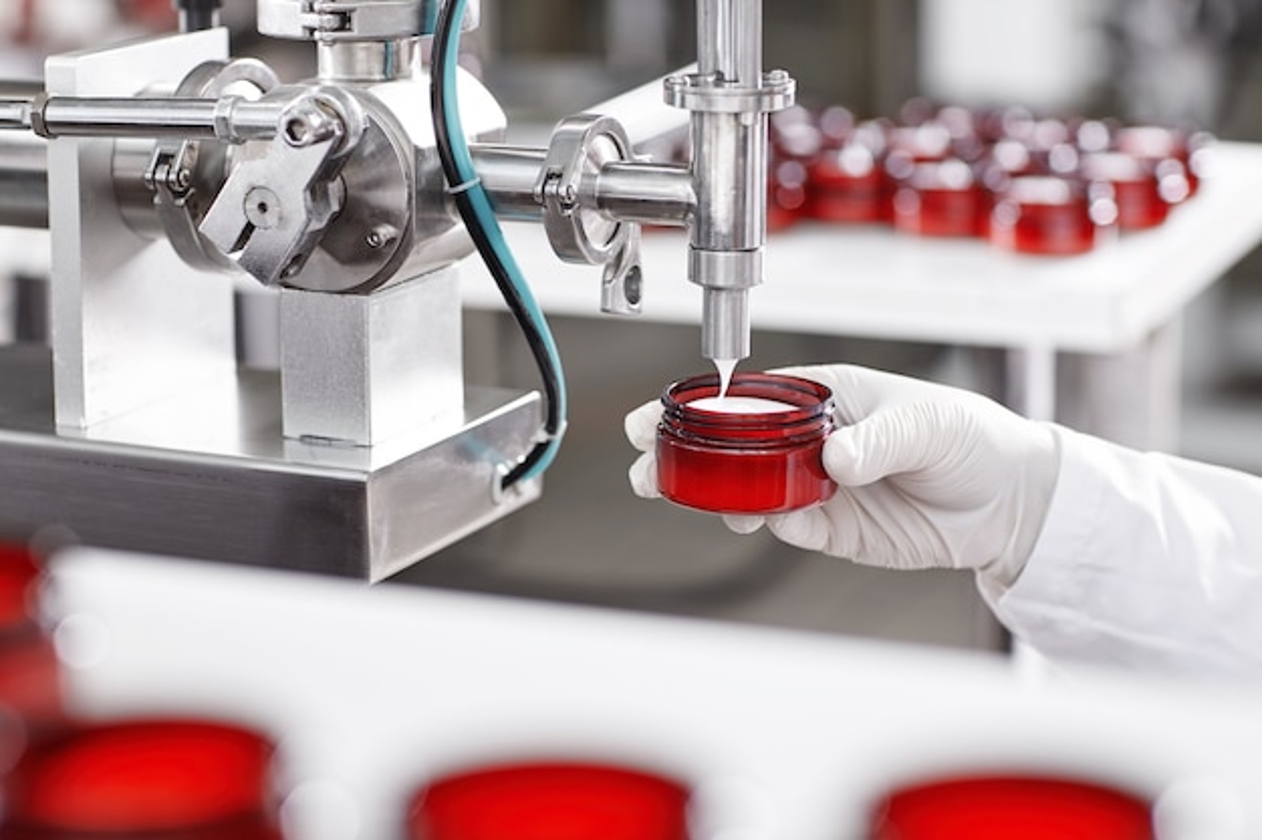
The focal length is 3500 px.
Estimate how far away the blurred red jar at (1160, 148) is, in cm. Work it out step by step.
Edge pixels: (1115, 133), (1201, 147)
Actual size ~ 8.0 cm
Apparent size = sqrt((1201 - 1115)**2 + (147 - 133)**2) = 87 px
Distance from the camera = focal length * actual size / apparent size = 3500 * 8.0 / 87 = 321.8 cm
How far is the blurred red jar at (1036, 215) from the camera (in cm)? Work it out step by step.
Edge pixels: (989, 227), (1096, 227)
Actual size ~ 8.5 cm
Apparent size = 1096 - 989 = 107 px
Distance from the camera = focal length * actual size / apparent size = 3500 * 8.5 / 107 = 278.0 cm
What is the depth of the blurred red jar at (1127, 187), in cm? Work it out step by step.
Edge pixels: (1099, 152), (1152, 227)
Actual size ~ 7.8 cm
Apparent size = sqrt((1152 - 1099)**2 + (227 - 152)**2) = 92 px
Distance from the camera = focal length * actual size / apparent size = 3500 * 7.8 / 92 = 296.7 cm
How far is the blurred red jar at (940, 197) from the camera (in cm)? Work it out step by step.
Edge pixels: (891, 201), (989, 201)
Actual size ~ 8.2 cm
Apparent size = 989 - 891 = 98 px
Distance from the camera = focal length * actual size / apparent size = 3500 * 8.2 / 98 = 292.9 cm
